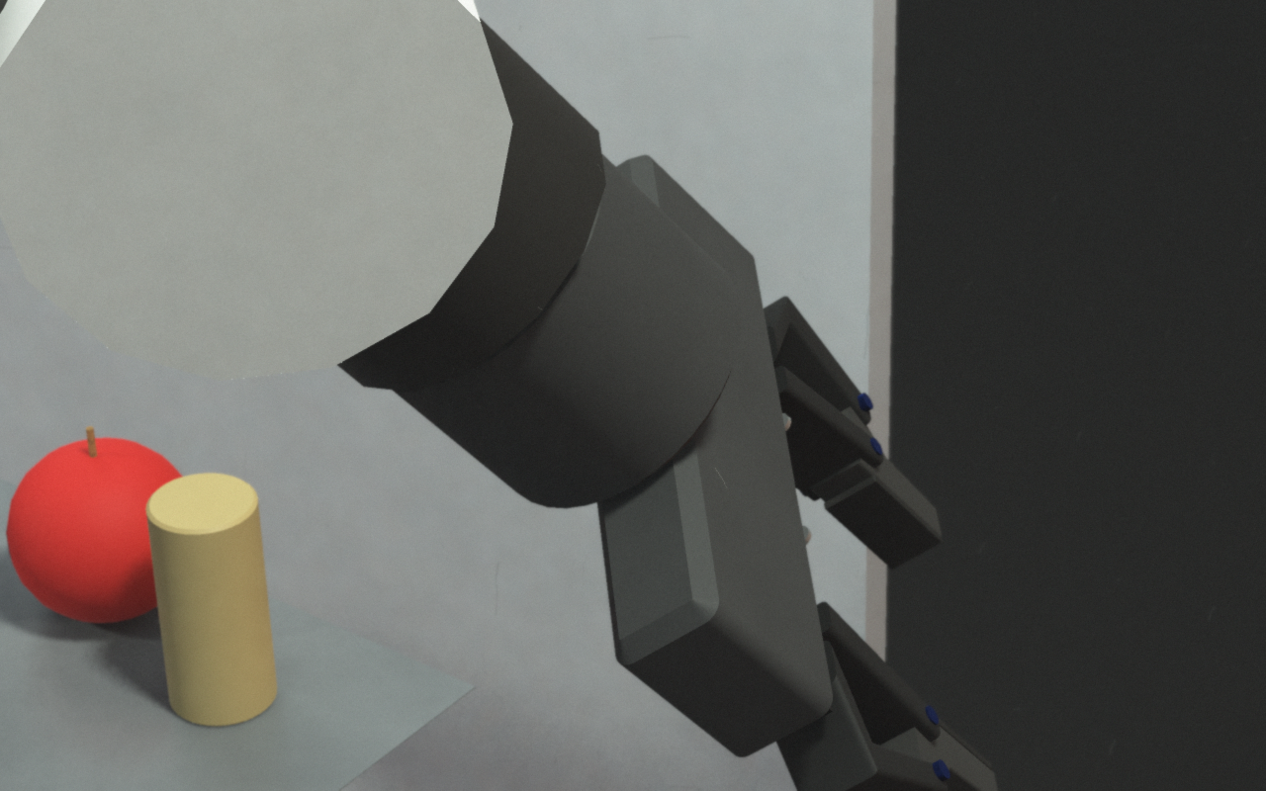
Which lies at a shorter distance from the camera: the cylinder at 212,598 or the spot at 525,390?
The spot at 525,390
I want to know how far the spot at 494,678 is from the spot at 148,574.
0.519 metres
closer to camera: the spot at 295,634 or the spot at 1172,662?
The spot at 295,634
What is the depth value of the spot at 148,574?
1.020 metres
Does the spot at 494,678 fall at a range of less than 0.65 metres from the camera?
No
